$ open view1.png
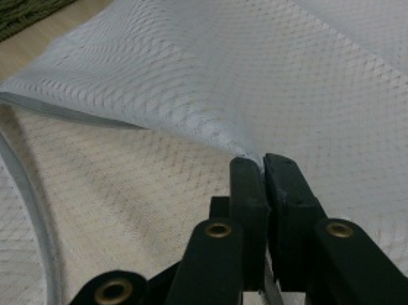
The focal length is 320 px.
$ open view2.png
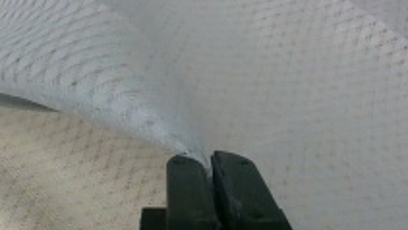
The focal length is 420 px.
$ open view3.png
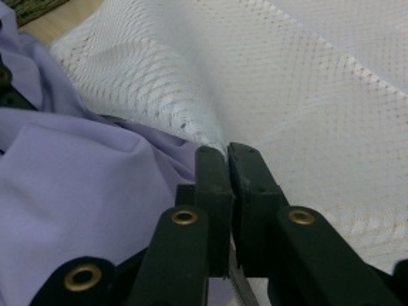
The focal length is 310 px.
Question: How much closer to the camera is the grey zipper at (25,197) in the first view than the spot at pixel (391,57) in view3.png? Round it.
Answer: 5 centimeters.

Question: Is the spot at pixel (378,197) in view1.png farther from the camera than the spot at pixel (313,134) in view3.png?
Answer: No.

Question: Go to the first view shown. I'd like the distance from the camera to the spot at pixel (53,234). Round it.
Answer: 18 centimeters.

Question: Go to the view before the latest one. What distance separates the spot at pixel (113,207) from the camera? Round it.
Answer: 16 centimeters.

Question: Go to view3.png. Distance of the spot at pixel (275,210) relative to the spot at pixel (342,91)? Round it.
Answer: 17 centimeters.

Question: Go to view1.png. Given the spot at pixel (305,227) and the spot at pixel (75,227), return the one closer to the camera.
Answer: The spot at pixel (305,227).

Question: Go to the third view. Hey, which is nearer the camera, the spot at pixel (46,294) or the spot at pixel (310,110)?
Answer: The spot at pixel (46,294).

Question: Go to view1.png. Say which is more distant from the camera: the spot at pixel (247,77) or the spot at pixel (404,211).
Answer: The spot at pixel (247,77).

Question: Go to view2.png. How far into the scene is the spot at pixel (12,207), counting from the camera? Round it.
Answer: 16 centimeters.

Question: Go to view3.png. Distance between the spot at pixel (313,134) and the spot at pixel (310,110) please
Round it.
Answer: 2 centimeters.

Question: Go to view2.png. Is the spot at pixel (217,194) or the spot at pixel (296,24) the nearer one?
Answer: The spot at pixel (217,194).

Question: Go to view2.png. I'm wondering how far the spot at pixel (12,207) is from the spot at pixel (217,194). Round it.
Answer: 11 centimeters.

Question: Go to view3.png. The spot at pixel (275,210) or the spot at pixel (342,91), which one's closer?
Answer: The spot at pixel (275,210).

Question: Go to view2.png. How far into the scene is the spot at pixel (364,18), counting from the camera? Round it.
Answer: 21 centimeters.

